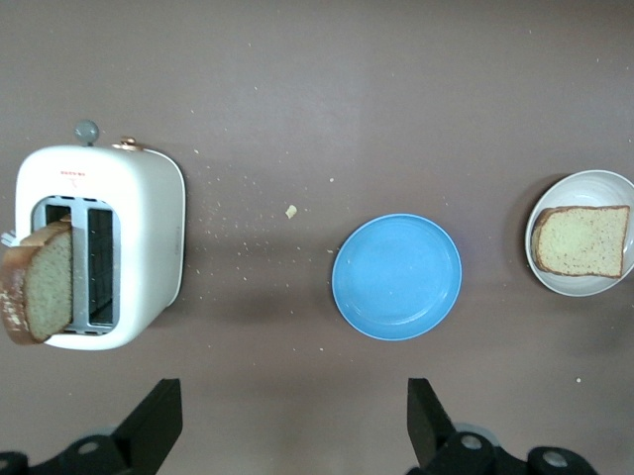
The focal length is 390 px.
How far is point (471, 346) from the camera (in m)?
0.633
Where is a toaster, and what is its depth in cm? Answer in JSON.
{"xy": [120, 192], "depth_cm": 39.1}
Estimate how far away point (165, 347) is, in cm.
59.6
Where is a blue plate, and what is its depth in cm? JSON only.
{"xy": [397, 272], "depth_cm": 59.4}
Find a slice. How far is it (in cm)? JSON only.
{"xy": [576, 239], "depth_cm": 58.5}
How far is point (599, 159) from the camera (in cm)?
58.7
